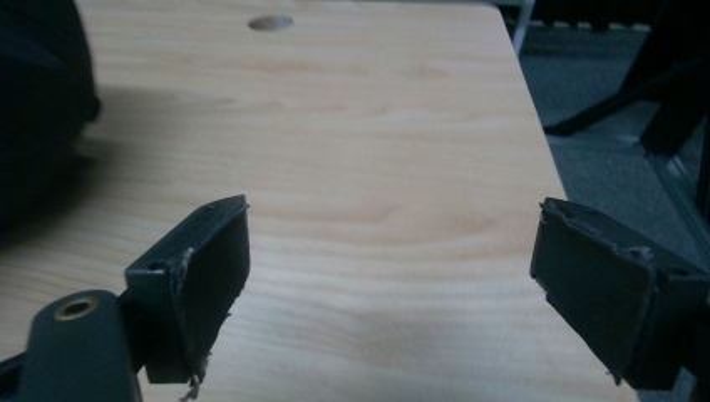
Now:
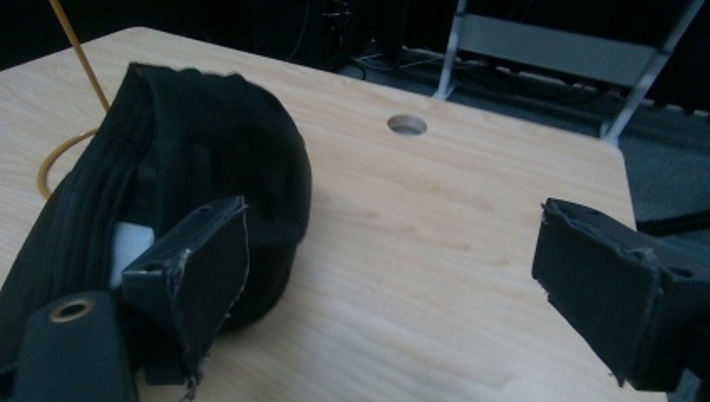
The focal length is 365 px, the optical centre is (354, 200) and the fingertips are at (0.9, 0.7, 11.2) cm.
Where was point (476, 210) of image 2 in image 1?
[350, 75]
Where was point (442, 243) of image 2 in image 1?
[311, 109]
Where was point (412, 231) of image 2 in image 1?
[276, 106]
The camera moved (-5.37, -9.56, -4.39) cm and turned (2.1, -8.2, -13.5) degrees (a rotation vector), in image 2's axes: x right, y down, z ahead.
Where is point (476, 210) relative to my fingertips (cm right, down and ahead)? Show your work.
In image 1: (350, 75)
Lens distortion: small
Without the rotation = (350, 75) rotated by (-2.1, 8.2, 13.5) degrees = (430, 97)
Disparity in y = 97 - 210 = -113 px
Pixels from centre = 97 - 200 = -103 px
Depth = (focal length * move down - pixels from centre * move ahead) / disparity = (365 * (-9.56) - (-103) * (-4.39)) / (-113) = (-3489.4 - 452.17) / (-113) = -3941.57 / (-113) = 34.9 cm
Right of the camera = (x - centre x) * depth / focal length = (476 - 354) * 34.9 / 365 = 11.7 cm
Down from the camera = (y - centre y) * depth / focal length = (210 - 200) * 34.9 / 365 = 1.0 cm
Offset = (right, down, depth) - fingertips = (11.7, 1.0, 34.9) - (0.9, 0.7, 11.2) = (10.8, 0.3, 23.7) cm
Would closing now pinch that exact spot? no
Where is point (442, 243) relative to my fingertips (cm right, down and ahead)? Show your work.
In image 1: (311, 109)
Lens distortion: small
Without the rotation = (311, 109) rotated by (-2.1, 8.2, 13.5) degrees = (384, 122)
Disparity in y = 122 - 243 = -121 px
Pixels from centre = 122 - 200 = -78 px
Depth = (focal length * move down - pixels from centre * move ahead) / disparity = (365 * (-9.56) - (-78) * (-4.39)) / (-121) = (-3489.4 - 342.42) / (-121) = -3831.82 / (-121) = 31.7 cm
Right of the camera = (x - centre x) * depth / focal length = (442 - 354) * 31.7 / 365 = 7.6 cm
Down from the camera = (y - centre y) * depth / focal length = (243 - 200) * 31.7 / 365 = 3.7 cm
Offset = (right, down, depth) - fingertips = (7.6, 3.7, 31.7) - (0.9, 0.7, 11.2) = (6.7, 3.0, 20.5) cm
Would closing now pinch that exact spot? no
